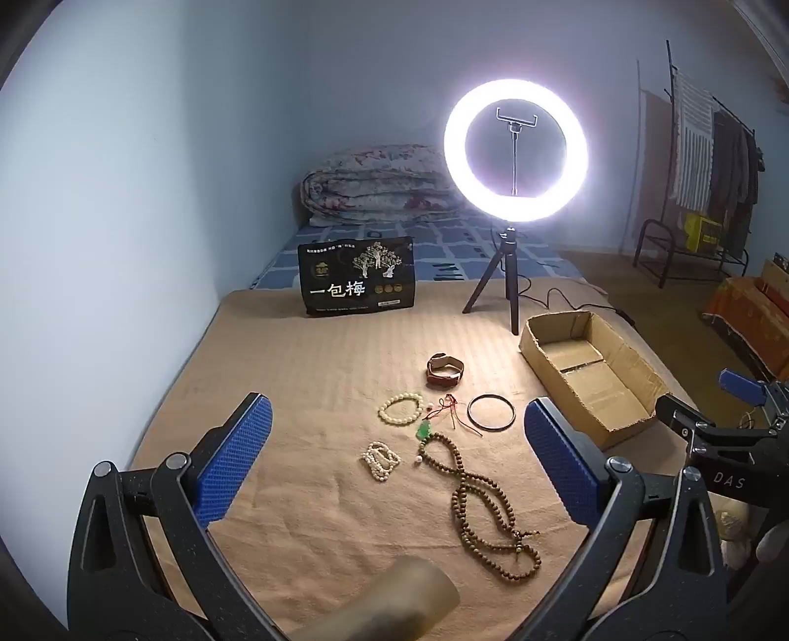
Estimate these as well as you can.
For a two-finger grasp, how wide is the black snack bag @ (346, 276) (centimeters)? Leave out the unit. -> 15
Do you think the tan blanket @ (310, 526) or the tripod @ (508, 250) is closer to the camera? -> tan blanket
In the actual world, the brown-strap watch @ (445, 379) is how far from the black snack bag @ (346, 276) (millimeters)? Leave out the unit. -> 291
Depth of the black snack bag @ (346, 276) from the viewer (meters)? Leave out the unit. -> 0.60
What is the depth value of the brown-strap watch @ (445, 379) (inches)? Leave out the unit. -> 18
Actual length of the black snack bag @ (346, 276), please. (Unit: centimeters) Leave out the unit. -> 23
